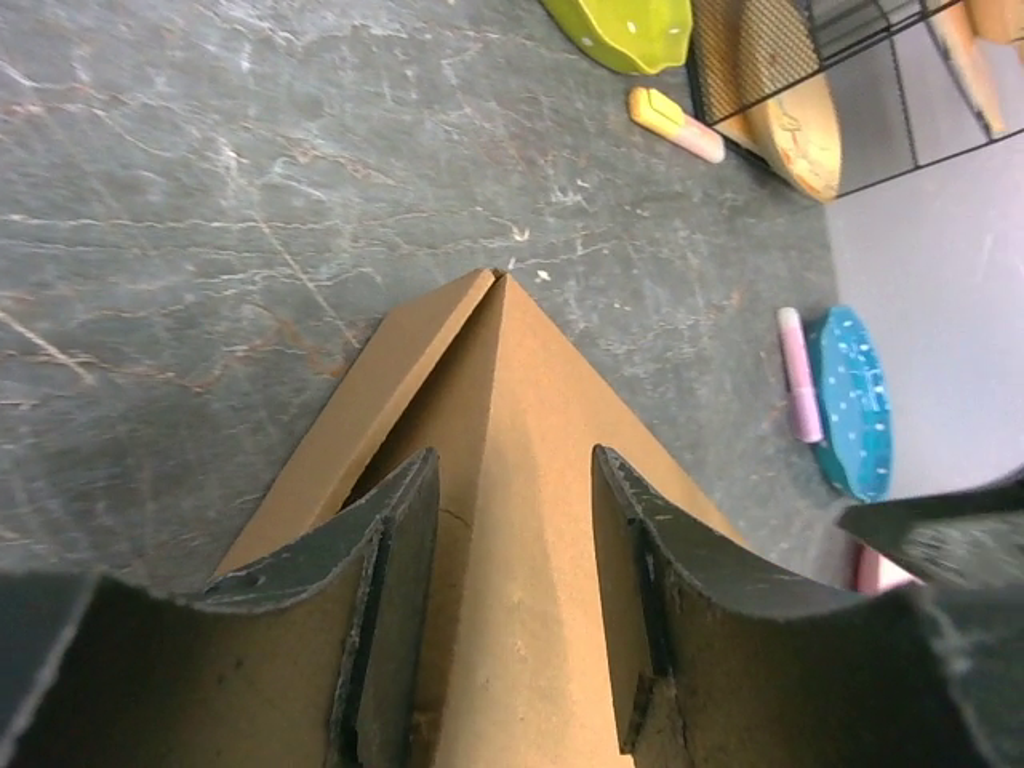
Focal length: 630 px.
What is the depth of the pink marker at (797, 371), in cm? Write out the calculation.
Physical size ≈ 11.9 cm
Edges: (786, 307), (811, 443)
Apparent size = √((811 - 786)² + (443 - 307)²) = 138 px
Distance from the camera = focal length · physical size / apparent size = 630 · 11.9 / 138 = 54.3 cm
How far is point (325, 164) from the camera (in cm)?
24.4
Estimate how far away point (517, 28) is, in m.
0.346
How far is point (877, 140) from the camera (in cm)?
67.5
